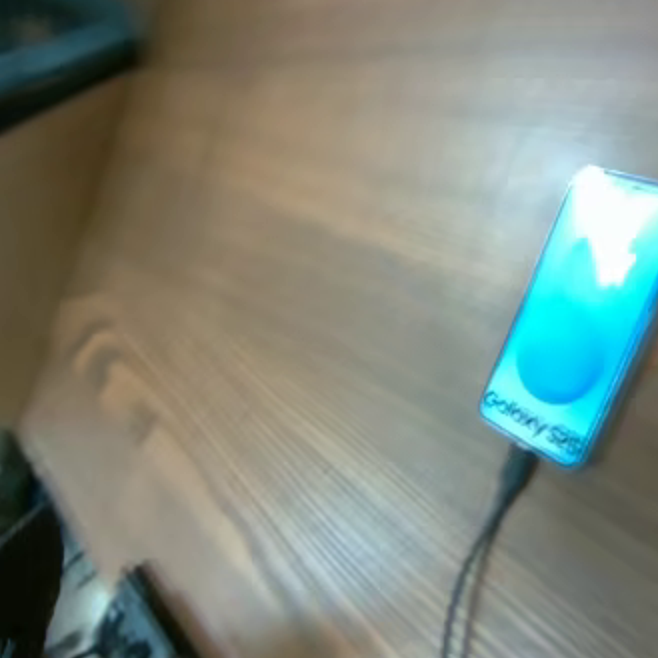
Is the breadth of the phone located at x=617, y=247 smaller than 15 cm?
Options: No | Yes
Yes
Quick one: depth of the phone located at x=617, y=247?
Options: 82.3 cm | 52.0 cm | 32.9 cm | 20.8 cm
32.9 cm
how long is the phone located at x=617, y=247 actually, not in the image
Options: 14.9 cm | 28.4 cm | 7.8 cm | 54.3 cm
14.9 cm
